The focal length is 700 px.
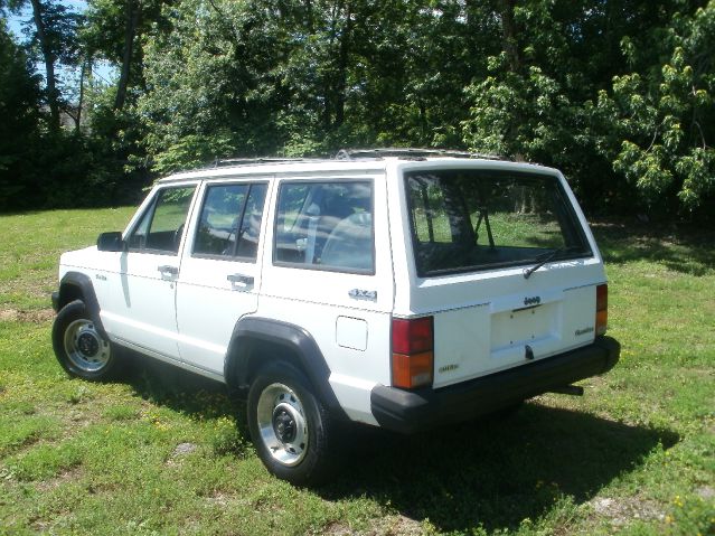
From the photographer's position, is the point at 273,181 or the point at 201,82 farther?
the point at 201,82

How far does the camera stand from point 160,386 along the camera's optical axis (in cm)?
605

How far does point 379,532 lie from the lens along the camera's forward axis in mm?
3705

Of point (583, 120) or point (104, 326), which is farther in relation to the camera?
point (583, 120)

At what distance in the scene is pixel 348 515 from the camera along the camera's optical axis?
3838mm

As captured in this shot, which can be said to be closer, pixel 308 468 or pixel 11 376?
pixel 308 468

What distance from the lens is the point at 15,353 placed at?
708cm

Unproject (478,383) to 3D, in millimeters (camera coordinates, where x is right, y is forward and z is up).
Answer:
(642, 3719, -612)

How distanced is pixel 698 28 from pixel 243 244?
9600 millimetres

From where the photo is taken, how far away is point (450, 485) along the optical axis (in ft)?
13.7

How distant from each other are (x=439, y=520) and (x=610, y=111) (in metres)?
10.3

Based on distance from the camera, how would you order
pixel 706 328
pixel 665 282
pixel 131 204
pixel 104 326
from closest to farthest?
pixel 104 326
pixel 706 328
pixel 665 282
pixel 131 204

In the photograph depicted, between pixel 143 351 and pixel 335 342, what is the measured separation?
234 centimetres

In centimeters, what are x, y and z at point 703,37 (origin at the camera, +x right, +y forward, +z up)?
(548, 1111, 365)

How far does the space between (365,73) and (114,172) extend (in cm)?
1284

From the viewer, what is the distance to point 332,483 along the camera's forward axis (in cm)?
417

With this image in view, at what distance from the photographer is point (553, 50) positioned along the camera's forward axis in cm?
1388

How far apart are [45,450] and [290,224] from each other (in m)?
2.32

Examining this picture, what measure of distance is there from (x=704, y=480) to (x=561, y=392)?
3.05 ft

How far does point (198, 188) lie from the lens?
5.10 m

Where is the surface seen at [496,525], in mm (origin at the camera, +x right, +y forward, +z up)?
(733, 3698, -1359)

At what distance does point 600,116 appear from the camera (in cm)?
1254

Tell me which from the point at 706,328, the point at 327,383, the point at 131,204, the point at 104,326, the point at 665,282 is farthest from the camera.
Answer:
the point at 131,204
